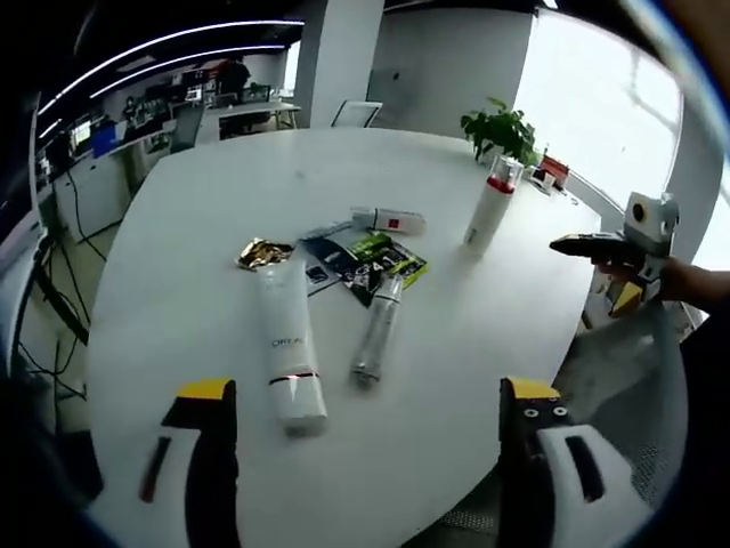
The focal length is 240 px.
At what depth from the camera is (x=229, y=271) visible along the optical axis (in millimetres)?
272

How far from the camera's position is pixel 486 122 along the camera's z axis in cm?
80.8

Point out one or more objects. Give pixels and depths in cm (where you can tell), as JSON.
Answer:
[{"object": "potted plant", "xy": [502, 131], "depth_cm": 77.3}, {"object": "green sachet", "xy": [388, 260], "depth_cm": 32.4}, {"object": "slim clear tube", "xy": [379, 329]}, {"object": "gold sachet", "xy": [262, 252], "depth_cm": 30.3}, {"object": "red label", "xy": [391, 223], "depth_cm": 37.1}, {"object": "red band", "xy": [500, 184]}]

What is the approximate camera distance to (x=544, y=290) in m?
0.340

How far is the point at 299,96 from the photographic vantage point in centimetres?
234.0

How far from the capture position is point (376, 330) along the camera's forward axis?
0.211m

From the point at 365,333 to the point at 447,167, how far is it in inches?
29.73

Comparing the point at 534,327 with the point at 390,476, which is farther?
the point at 534,327

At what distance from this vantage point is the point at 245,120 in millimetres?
2355

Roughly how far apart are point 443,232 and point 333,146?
1.777 feet

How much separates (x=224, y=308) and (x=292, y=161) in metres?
0.492

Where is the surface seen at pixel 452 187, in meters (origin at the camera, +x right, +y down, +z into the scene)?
(0.225, -0.232, 0.600)

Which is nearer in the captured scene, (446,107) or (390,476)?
(390,476)

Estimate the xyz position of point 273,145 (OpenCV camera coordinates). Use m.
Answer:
(-0.331, -0.438, 0.697)

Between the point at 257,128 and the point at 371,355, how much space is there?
363.2cm

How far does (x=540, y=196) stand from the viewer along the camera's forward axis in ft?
2.717

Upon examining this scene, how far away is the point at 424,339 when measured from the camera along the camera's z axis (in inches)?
9.66
